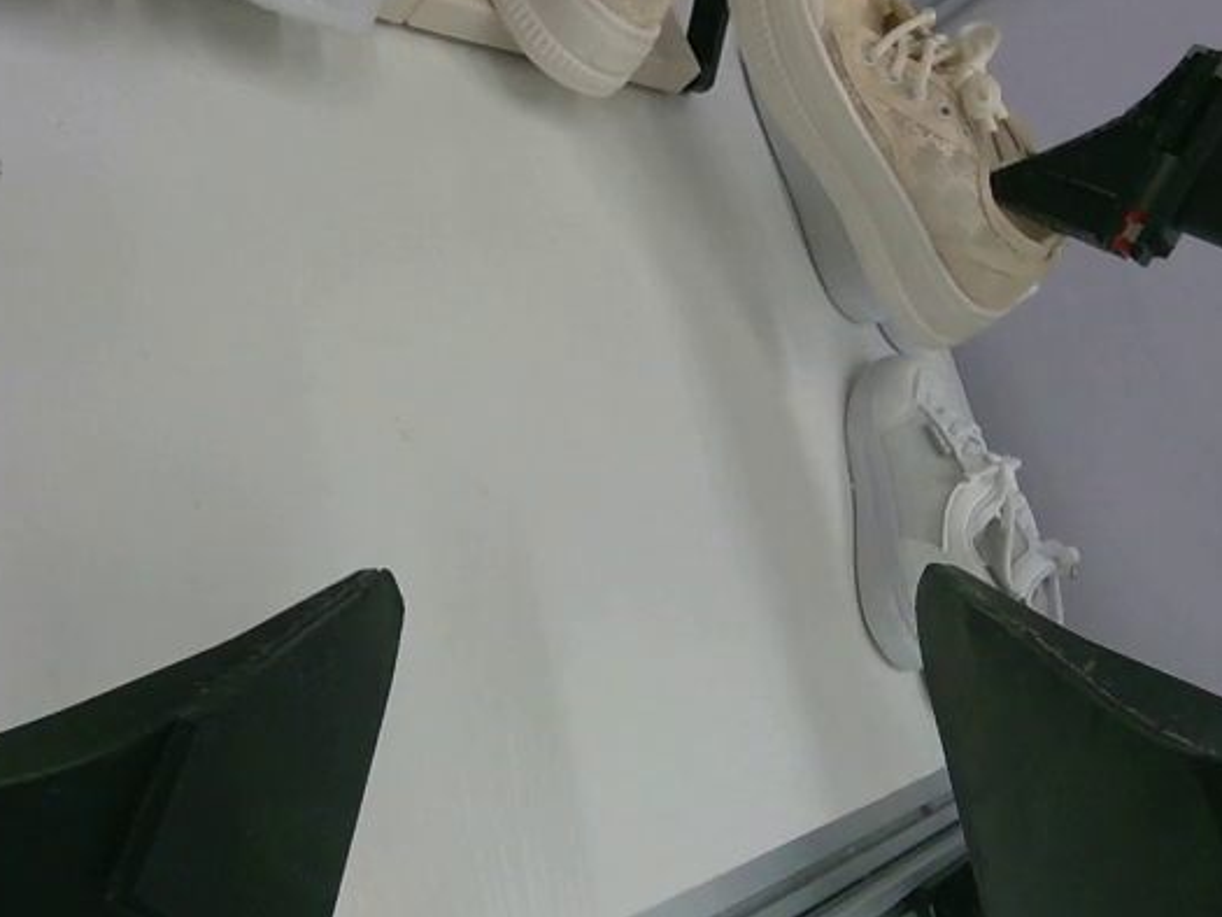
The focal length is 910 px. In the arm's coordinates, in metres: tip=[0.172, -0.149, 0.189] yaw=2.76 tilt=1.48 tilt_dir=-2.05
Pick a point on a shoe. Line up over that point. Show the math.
Shoe: at (887, 105)
Spot straight below the gripper: (205, 776)
Gap right in the image ~ 0.188 m
Gap up in the image ~ 0.335 m
Image right, in the arm's axes = (cos(yaw), sin(yaw)) = (cos(2.76), sin(2.76)) = (-0.928, 0.372)
Image up, in the arm's axes = (-sin(yaw), cos(yaw)) = (-0.372, -0.928)
Move = gap right * image right + gap up * image up = 0.188 * (-0.928, 0.372) + 0.335 * (-0.372, -0.928) = (-0.299, -0.241) m
Target = tip + move = (0.172, -0.149) + (-0.299, -0.241) = (-0.127, -0.390) m
Distance to move = sqrt((-0.299)**2 + (-0.241)**2) = 0.384 m
Lined up to begin with (within 0.02 m)? 0.384 >= 0.02, so no
